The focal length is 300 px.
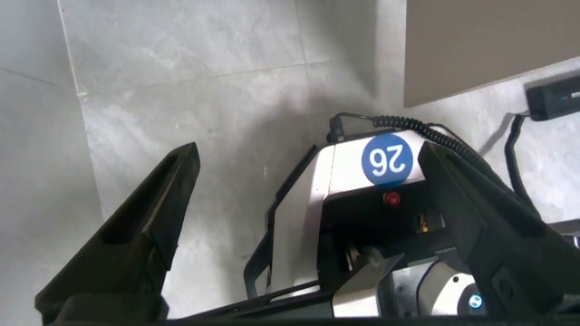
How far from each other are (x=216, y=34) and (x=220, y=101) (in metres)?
0.16

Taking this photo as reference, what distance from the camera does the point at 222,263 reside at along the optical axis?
0.77 m

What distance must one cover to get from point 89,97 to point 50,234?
32.6 centimetres

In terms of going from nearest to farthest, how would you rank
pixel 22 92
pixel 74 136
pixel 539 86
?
1. pixel 22 92
2. pixel 74 136
3. pixel 539 86

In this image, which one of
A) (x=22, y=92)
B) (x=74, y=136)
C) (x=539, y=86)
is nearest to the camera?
(x=22, y=92)

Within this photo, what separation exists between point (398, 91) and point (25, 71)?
0.81m

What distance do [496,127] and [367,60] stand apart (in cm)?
42.8

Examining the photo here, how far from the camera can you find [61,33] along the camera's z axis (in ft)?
2.11

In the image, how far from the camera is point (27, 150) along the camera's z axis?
0.51 metres

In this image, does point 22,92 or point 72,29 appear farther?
point 72,29

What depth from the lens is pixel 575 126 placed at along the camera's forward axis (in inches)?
33.77

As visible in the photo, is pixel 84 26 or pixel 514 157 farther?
pixel 514 157

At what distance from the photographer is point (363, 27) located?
743 mm

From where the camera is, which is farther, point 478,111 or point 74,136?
point 478,111

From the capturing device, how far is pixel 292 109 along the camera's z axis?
0.75 m

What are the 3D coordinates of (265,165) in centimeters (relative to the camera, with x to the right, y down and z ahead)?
(-6.0, -0.4, 75.2)

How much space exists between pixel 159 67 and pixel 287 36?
31.7 cm

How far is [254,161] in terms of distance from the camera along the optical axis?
0.75 metres

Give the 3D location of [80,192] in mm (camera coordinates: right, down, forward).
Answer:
(-461, 57, 650)

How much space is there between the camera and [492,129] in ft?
2.74

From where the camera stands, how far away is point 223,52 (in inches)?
27.94

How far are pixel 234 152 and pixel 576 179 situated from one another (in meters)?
1.00

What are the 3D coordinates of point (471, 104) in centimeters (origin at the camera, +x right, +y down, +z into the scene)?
(51.4, -17.5, 82.4)
